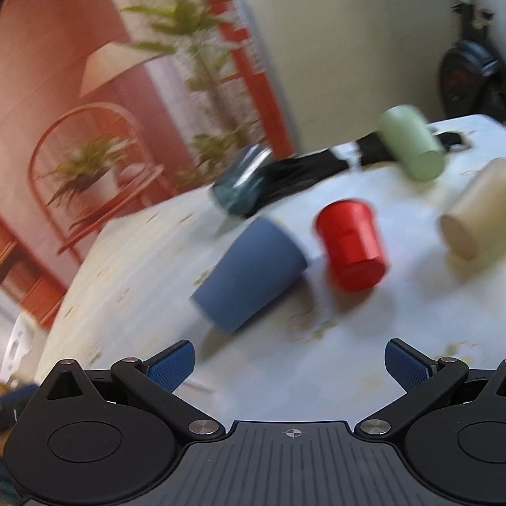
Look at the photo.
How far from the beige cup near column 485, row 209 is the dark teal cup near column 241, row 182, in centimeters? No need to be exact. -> 29 cm
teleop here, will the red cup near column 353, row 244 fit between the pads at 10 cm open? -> yes
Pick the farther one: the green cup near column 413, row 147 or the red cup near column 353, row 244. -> the green cup
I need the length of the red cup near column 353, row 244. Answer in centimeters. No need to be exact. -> 8 cm
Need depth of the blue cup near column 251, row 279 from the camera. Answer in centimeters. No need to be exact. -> 25 cm
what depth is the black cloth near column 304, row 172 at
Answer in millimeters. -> 417 mm
